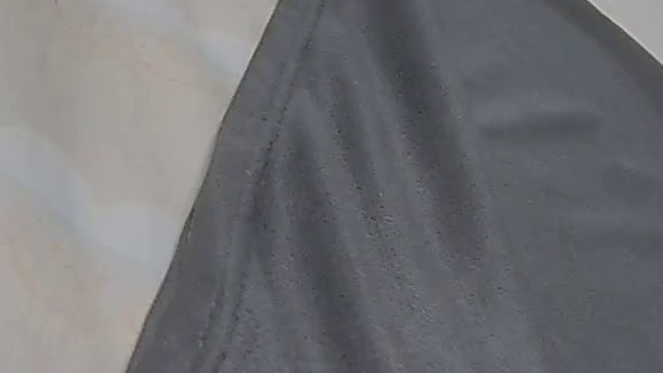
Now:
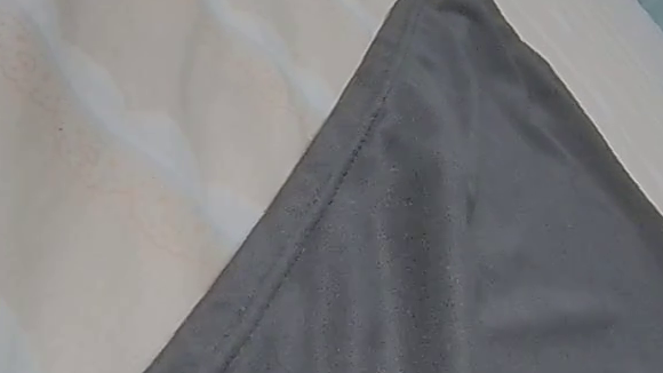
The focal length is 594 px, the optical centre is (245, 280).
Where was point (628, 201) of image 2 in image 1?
[586, 19]
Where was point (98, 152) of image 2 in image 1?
[94, 14]
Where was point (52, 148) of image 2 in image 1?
[52, 15]
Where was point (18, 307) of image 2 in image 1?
[58, 142]
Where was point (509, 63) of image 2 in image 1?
out of view
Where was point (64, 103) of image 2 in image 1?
out of view
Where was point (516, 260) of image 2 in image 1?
[493, 70]
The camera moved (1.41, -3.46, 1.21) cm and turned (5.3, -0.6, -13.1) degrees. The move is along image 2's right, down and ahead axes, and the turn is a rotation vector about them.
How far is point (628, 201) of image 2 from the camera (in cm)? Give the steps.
Match in image 1: (586, 19)
Lens distortion: too large to triangulate
Estimated depth ≈ 34.6 cm
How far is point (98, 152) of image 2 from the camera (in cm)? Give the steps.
Match in image 1: (94, 14)
Lens distortion: too large to triangulate
Estimated depth ≈ 15.4 cm
